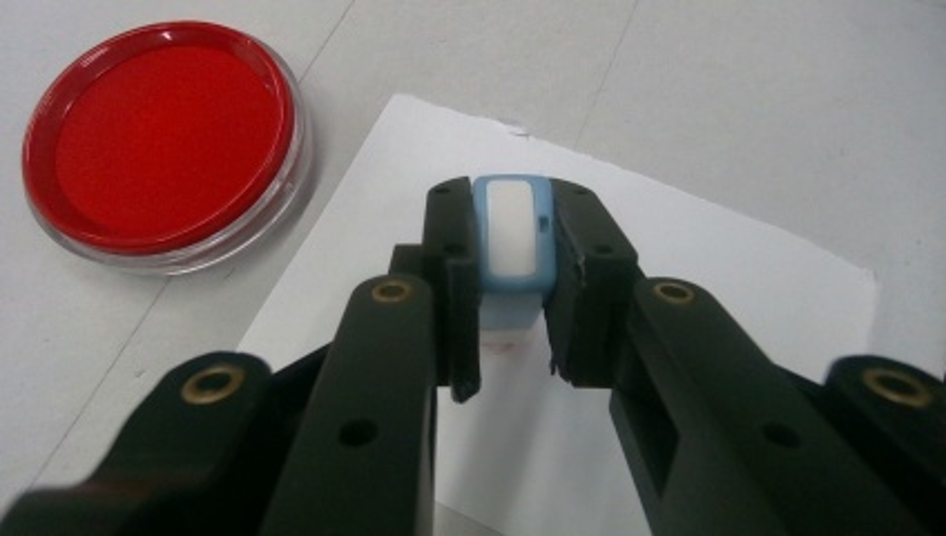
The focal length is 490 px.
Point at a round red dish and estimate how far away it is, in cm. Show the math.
Pixel: (155, 144)
Opposite edges: (25, 138), (291, 138)
Size in pixels = 291 - 25 = 266 px
Physical size ≈ 7.5 cm
Depth = focal length · physical size / size in pixels = 490 · 7.5 / 266 = 13.8 cm
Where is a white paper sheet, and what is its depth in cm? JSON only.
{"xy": [534, 474], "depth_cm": 12.0}
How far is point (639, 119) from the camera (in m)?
0.15
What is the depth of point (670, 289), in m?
0.08
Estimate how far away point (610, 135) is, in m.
0.15
